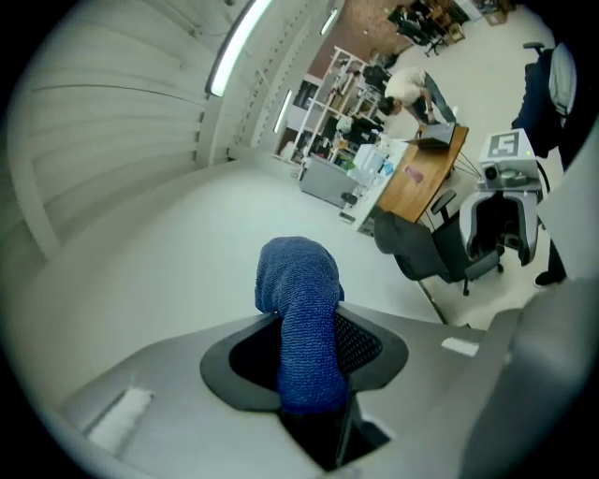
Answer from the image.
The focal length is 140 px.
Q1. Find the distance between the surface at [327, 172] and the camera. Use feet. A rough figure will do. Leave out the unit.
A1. 6

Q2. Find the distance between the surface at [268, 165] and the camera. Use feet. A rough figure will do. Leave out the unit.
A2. 8

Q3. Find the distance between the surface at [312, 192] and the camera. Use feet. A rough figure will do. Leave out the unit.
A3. 7

